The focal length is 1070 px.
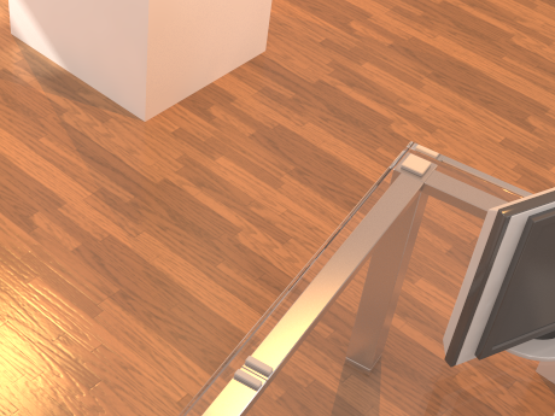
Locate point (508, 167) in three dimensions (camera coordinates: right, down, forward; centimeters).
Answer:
(78, -13, 368)

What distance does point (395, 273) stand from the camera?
2.18 meters

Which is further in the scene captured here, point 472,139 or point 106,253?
point 472,139

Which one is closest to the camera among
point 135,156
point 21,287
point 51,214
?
point 21,287

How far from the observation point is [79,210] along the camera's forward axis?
329 cm

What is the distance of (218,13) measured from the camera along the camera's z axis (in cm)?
367

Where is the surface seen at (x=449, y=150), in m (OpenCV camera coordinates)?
(0.58, -0.19, 3.72)

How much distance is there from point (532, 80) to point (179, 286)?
1.72 m

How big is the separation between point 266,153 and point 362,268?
57.5 inches

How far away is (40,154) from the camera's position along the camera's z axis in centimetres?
346

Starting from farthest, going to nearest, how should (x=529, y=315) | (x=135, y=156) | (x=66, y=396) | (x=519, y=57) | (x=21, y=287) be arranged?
1. (x=519, y=57)
2. (x=135, y=156)
3. (x=21, y=287)
4. (x=66, y=396)
5. (x=529, y=315)

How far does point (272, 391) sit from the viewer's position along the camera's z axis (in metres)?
1.92

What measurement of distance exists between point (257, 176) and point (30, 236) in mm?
771

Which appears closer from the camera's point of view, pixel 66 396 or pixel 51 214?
pixel 66 396

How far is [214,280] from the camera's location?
10.3 ft

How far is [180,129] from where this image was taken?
364 centimetres

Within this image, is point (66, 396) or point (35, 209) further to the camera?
point (35, 209)

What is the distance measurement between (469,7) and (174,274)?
194 centimetres

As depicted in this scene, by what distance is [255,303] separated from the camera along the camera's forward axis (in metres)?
3.09

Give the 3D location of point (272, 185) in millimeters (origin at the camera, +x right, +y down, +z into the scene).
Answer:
(-19, -73, 3478)

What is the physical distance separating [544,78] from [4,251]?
2127 mm

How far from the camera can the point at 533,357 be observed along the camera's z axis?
2.04 m

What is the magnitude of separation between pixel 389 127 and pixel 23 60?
1.32m
